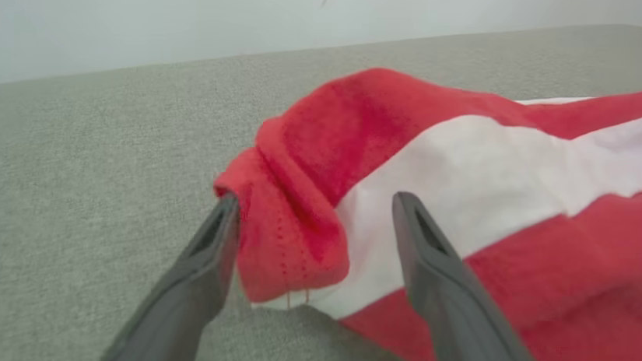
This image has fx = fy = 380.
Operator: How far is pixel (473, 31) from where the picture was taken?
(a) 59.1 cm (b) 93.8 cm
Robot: (a)
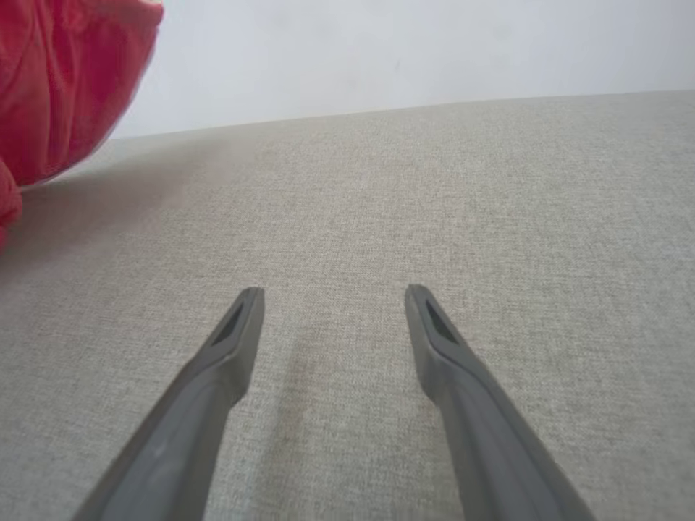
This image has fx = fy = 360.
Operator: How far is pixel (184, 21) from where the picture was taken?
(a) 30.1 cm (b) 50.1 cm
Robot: (b)
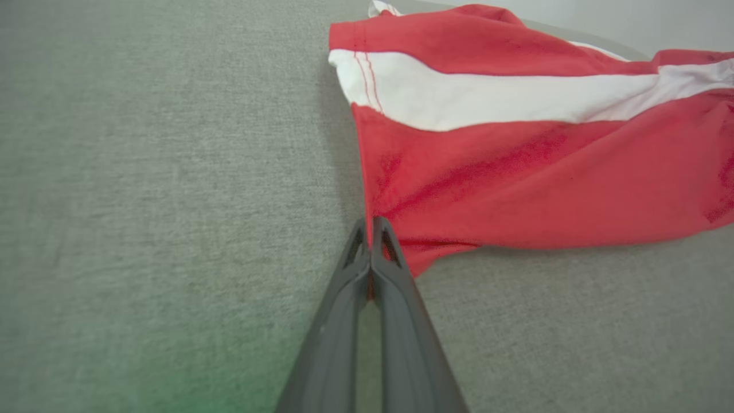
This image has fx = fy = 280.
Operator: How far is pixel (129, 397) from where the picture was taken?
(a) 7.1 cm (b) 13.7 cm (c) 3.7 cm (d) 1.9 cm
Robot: (a)
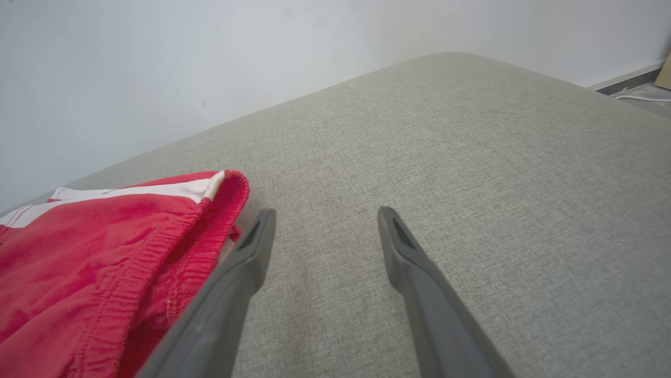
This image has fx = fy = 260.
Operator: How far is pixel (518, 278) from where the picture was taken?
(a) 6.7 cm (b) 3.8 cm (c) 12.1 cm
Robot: (c)
